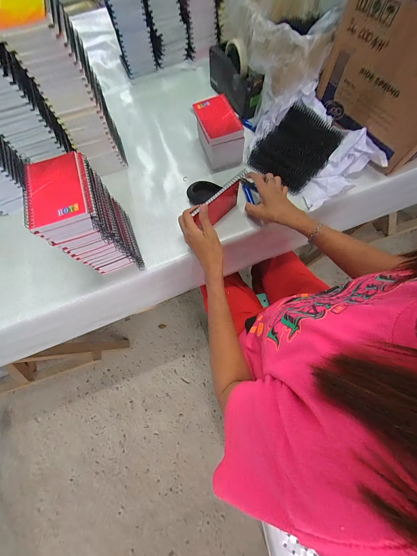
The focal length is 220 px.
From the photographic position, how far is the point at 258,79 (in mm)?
533

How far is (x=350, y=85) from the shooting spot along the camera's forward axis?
1.585 ft

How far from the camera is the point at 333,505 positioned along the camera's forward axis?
0.389 feet

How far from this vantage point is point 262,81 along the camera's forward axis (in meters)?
0.54

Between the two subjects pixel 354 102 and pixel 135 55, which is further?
pixel 135 55

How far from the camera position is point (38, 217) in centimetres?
32.1

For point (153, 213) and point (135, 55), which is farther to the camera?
point (135, 55)

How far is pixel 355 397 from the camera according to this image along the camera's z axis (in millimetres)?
155

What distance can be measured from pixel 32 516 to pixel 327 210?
156.8 cm

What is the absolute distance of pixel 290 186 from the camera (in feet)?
1.76

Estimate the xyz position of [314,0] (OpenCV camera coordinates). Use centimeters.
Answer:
(26.1, -68.3, 55.3)

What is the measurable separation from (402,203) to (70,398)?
155.7 centimetres

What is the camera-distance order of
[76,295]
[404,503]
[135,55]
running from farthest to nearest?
[135,55] → [76,295] → [404,503]

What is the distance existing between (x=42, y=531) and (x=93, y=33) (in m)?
1.92

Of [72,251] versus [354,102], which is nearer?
[72,251]

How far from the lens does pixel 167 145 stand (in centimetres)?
63.0

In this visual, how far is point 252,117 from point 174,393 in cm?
115.9

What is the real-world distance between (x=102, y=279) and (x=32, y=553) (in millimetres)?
1230

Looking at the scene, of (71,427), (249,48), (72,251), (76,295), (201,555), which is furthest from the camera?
(71,427)

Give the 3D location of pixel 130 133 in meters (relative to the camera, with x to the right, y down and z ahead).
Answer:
(-0.219, -0.404, 0.627)

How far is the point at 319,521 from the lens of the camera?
119 millimetres

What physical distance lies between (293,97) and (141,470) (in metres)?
1.44

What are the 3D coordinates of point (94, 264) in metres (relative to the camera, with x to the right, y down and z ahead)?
(-0.224, -0.026, 0.442)
